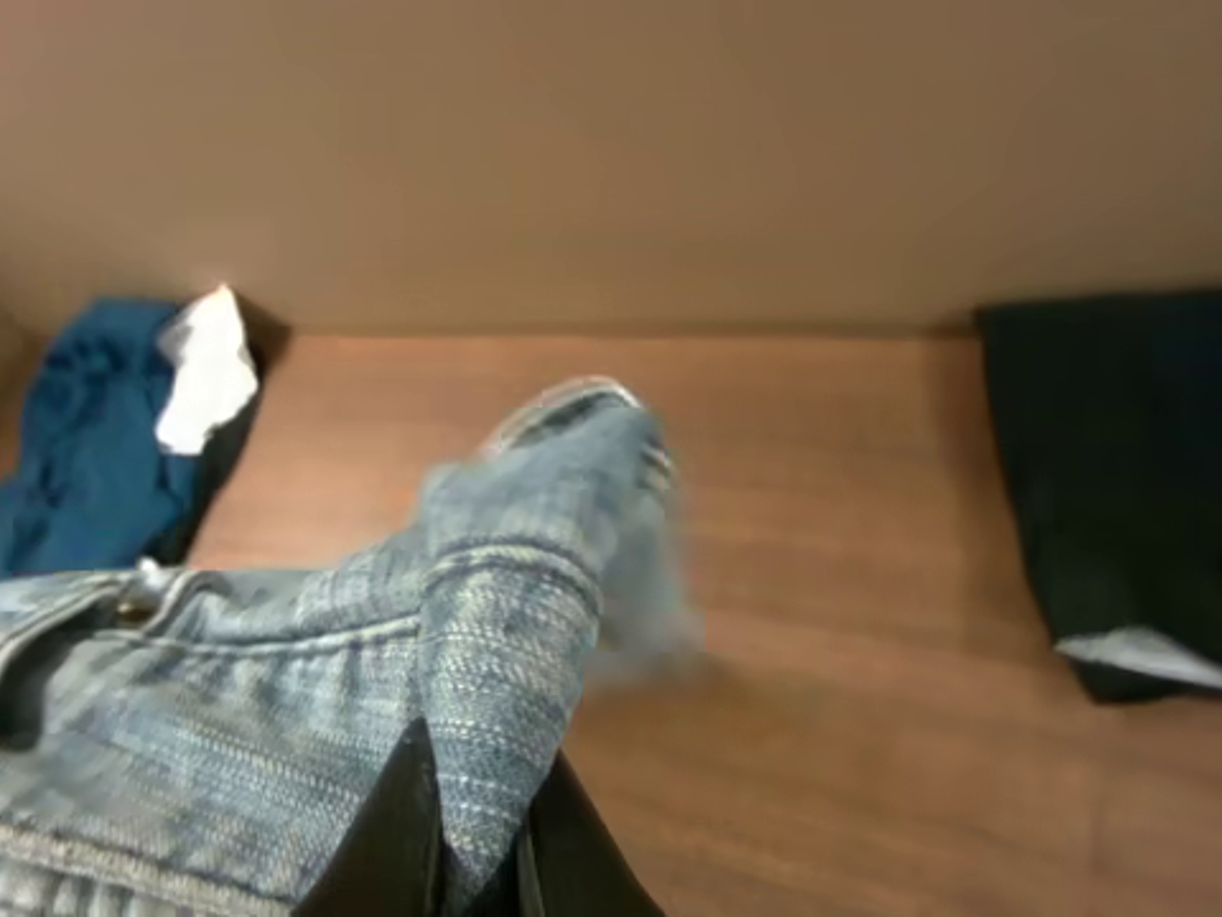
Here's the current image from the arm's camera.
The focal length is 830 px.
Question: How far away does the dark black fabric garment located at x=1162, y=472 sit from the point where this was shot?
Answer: 0.442 m

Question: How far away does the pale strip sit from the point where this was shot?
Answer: 0.412 m

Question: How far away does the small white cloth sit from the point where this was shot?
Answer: 0.829 m

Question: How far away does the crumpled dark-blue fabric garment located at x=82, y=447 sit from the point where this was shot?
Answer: 0.835 m

